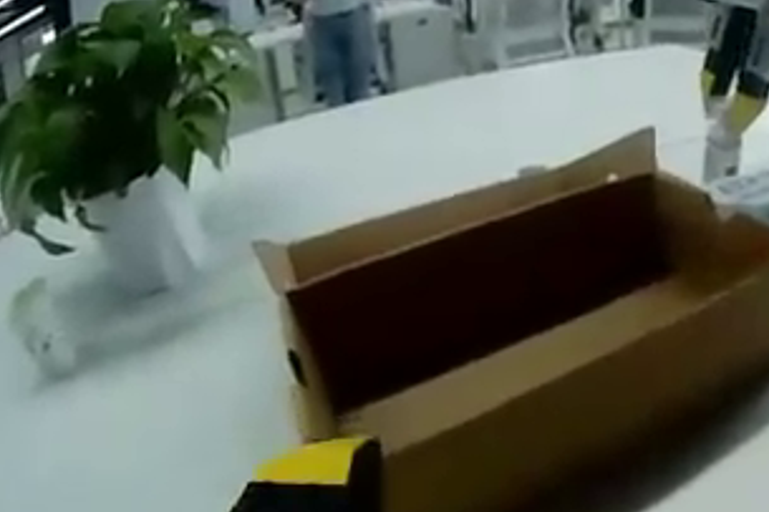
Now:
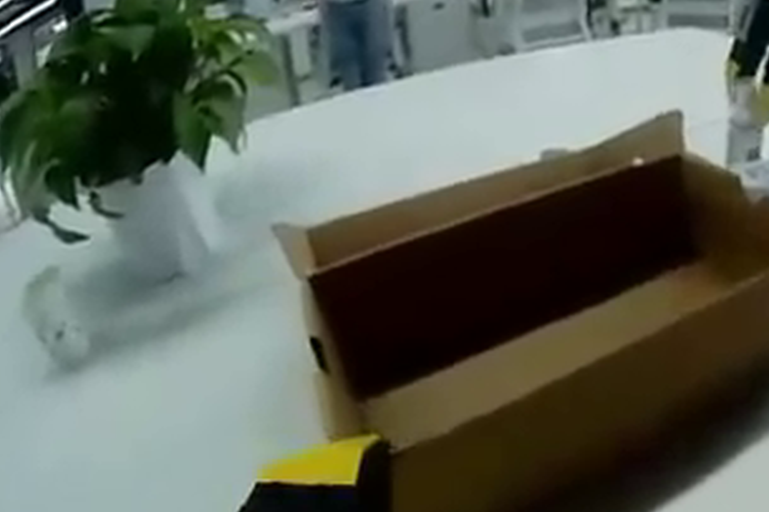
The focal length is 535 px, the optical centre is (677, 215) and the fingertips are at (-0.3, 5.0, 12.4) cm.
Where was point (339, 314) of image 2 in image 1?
[316, 329]
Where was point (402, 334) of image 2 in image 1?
[378, 349]
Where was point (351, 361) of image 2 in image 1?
[329, 376]
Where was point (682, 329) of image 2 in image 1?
[647, 344]
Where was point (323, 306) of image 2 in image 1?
[302, 321]
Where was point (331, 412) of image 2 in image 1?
[309, 425]
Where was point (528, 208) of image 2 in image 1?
[503, 224]
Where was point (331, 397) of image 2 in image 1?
[309, 410]
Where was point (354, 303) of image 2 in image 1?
[331, 319]
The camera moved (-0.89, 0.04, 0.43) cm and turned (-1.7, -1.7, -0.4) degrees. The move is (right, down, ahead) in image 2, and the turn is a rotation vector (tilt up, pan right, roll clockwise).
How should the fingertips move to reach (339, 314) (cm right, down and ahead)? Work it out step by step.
Match in image 1: (316, 329)
Lens distortion: too large to triangulate
Depth ≈ 27.6 cm
Right of the camera ≈ -20.7 cm
Down from the camera ≈ 6.1 cm
Offset = (right, down, depth) − fingertips = (-20.7, 6.1, 27.6) − (-0.3, 5.0, 12.4) = (-20.4, 1.1, 15.2) cm
Between the fingers? no
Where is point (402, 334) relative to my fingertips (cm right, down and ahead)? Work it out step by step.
Match in image 1: (378, 349)
Lens distortion: too large to triangulate
Depth ≈ 30.7 cm
Right of the camera ≈ -17.8 cm
Down from the camera ≈ 7.7 cm
Offset = (right, down, depth) − fingertips = (-17.8, 7.7, 30.7) − (-0.3, 5.0, 12.4) = (-17.5, 2.7, 18.3) cm
Between the fingers? no
